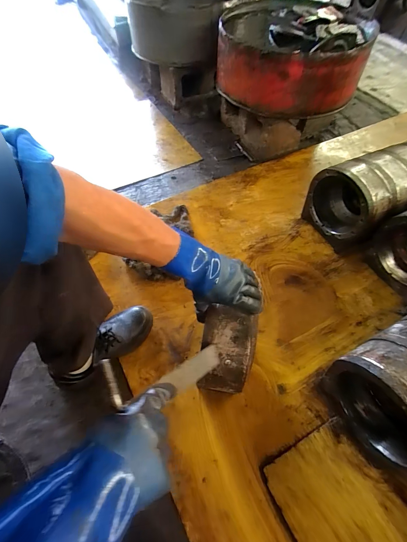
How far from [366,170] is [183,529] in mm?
945

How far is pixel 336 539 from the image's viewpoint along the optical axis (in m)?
0.512

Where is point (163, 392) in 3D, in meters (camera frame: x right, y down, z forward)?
(-0.050, 0.152, 0.340)

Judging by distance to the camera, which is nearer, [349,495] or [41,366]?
[349,495]

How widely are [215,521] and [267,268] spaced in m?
0.617

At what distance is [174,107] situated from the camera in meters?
1.223

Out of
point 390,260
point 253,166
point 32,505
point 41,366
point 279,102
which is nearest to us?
point 32,505

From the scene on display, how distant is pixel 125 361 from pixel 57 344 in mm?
232

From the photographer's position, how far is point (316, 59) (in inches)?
31.84

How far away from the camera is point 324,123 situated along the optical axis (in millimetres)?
1200

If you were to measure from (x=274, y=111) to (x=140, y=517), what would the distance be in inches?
47.07

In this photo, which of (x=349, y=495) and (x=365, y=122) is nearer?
(x=349, y=495)

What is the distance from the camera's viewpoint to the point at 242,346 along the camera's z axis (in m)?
0.499

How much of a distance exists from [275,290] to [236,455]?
0.437 meters

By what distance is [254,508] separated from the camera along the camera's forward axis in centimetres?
53.9

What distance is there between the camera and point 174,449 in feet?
1.971

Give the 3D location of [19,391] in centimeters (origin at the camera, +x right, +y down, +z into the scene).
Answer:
(-44.1, 28.9, 64.6)

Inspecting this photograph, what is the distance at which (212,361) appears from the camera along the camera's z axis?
0.478m

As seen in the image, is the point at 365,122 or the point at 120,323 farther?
the point at 365,122

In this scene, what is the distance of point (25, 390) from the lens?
25.57 inches

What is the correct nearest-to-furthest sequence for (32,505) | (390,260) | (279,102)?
(32,505) < (390,260) < (279,102)

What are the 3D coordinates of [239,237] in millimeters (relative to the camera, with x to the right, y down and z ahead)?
(118, -111, 909)

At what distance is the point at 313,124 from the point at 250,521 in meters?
1.335
